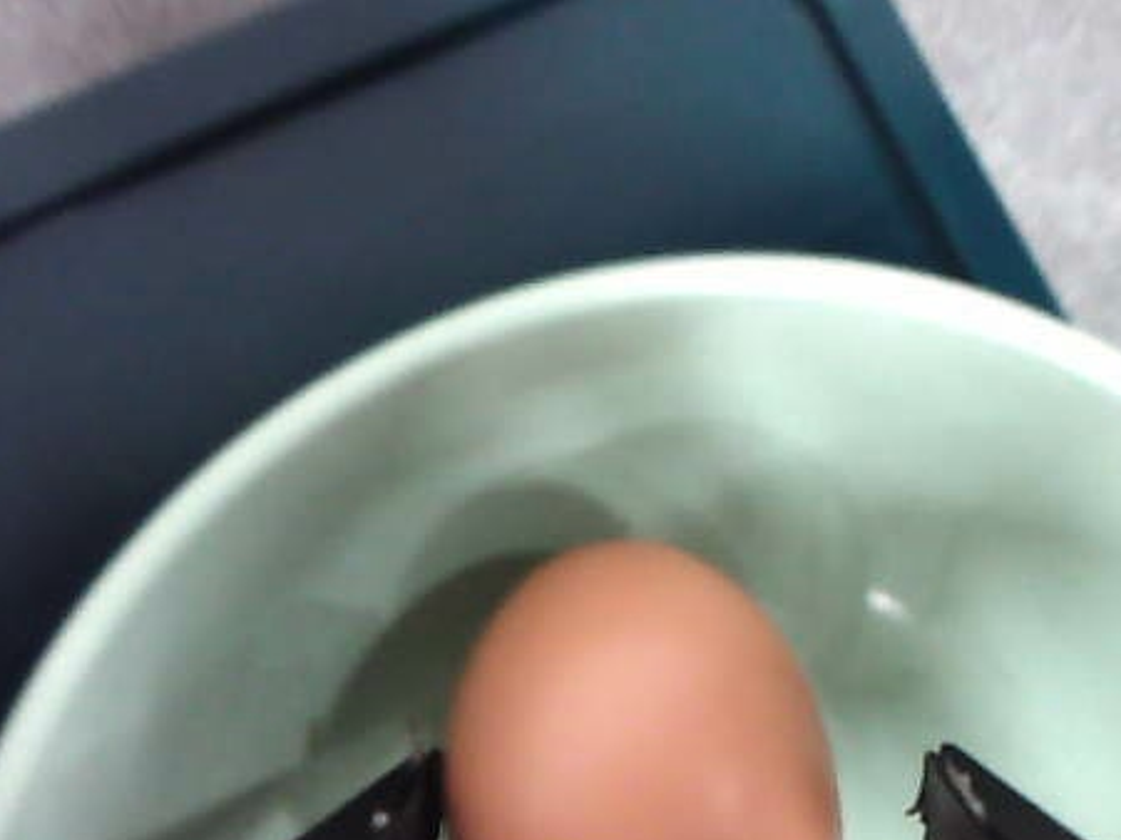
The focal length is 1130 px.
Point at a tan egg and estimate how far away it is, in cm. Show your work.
Pixel: (645, 818)
Edges: (451, 820), (836, 820)
Apparent size = 836 − 451 = 385 px
Actual size ≈ 3.9 cm
Depth = focal length × actual size / apparent size = 1130 × 3.9 / 385 = 11.4 cm
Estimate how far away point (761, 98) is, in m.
0.166
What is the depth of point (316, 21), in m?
0.155
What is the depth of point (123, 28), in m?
0.158
